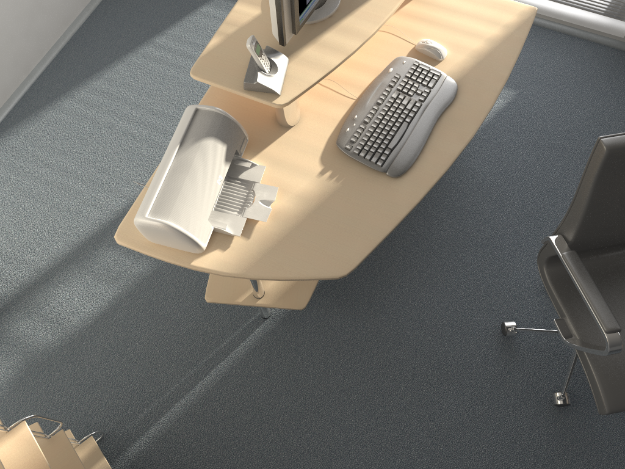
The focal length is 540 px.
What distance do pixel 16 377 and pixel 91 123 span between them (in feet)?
4.18

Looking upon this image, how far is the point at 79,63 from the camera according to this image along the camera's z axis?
2.92 metres

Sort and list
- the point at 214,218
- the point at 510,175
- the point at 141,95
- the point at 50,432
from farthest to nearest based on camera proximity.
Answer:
the point at 141,95 > the point at 510,175 > the point at 50,432 > the point at 214,218

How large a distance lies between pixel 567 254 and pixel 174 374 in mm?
1539

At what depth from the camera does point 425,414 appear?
6.98ft

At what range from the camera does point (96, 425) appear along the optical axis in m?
2.13

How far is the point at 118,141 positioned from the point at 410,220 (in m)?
1.49

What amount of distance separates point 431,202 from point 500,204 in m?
0.32

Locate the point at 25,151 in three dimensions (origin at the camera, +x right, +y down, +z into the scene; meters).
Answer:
(-1.42, -0.41, 2.68)

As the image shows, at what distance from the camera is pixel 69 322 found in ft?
7.57

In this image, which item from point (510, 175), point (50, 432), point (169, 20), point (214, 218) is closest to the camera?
point (214, 218)

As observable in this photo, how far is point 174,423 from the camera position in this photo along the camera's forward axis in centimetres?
213

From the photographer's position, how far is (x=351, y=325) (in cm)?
228

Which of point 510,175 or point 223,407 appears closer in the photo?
point 223,407

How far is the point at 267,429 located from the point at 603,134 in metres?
2.12

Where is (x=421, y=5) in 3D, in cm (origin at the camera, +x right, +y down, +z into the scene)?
(41, -87, 206)

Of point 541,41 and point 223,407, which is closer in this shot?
point 223,407

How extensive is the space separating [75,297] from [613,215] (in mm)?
2091

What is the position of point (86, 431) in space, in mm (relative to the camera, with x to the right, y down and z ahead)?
(-886, 771, 2120)

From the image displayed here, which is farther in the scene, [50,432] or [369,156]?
[50,432]

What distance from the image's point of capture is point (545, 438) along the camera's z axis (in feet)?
6.83

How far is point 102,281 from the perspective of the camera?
238cm

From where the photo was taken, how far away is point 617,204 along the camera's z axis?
61.4 inches
